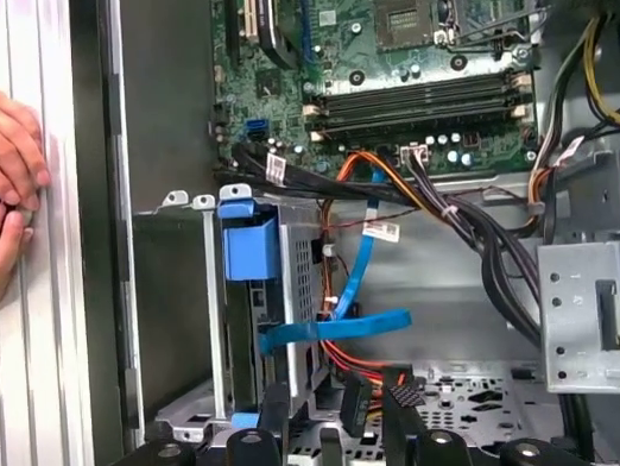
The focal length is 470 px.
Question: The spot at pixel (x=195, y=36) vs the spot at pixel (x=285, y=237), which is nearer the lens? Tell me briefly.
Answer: The spot at pixel (x=285, y=237) is closer to the camera.

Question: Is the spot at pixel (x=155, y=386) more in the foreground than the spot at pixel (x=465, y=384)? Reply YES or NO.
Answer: YES.

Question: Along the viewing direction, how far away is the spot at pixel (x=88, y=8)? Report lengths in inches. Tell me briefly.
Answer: About 9.5 in.

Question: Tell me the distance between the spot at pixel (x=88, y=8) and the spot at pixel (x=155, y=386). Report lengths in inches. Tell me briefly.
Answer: Straight line: 8.4 in.

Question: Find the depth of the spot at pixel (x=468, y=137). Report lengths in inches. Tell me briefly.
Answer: The camera is 13.2 in from the spot at pixel (x=468, y=137).

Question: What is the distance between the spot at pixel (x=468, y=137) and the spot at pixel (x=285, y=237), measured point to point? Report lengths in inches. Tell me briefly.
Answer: About 6.8 in.

